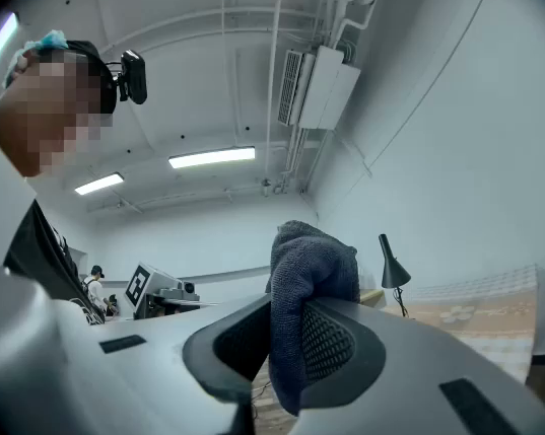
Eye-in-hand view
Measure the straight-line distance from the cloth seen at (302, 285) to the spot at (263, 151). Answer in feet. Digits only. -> 9.4
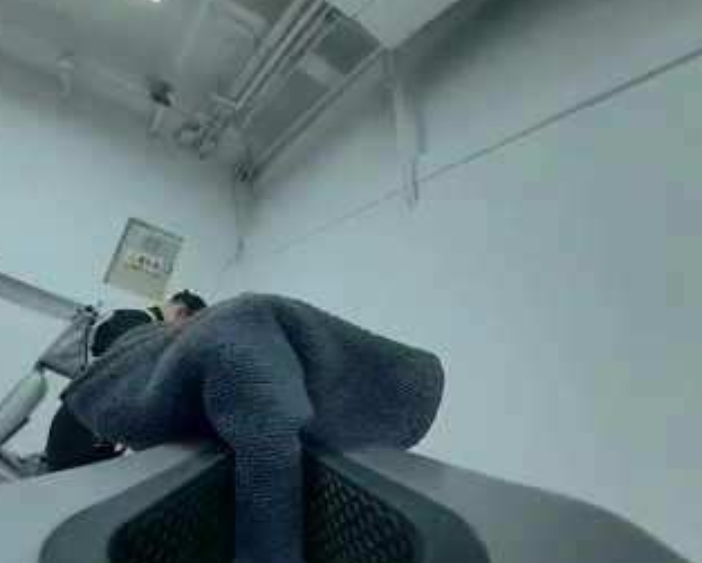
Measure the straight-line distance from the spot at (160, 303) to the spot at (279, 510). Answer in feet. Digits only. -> 8.6
